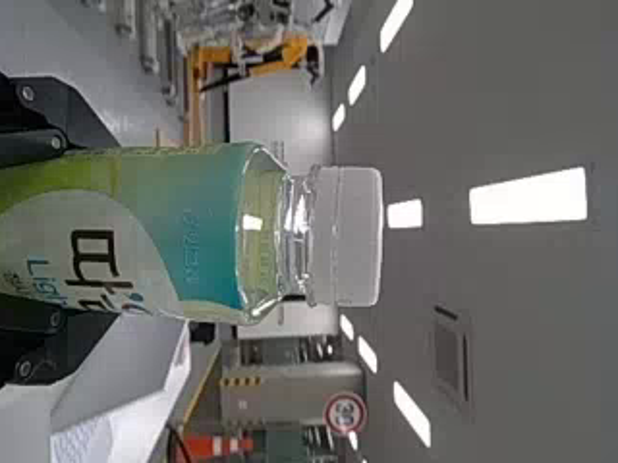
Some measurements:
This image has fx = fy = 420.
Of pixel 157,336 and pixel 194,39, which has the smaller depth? pixel 157,336
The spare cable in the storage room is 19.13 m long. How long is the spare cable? The spare cable is 19.13 m long.
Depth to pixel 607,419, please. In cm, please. approximately 210 cm
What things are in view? Bottle, gripper, ceiling lights, round sign, traffic cone, laptop
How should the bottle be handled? Grip gently to avoid squashing it
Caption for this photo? Gripper holding a drink bottle in a lab
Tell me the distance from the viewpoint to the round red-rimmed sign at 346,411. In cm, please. approximately 450 cm
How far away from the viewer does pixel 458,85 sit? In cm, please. approximately 373 cm
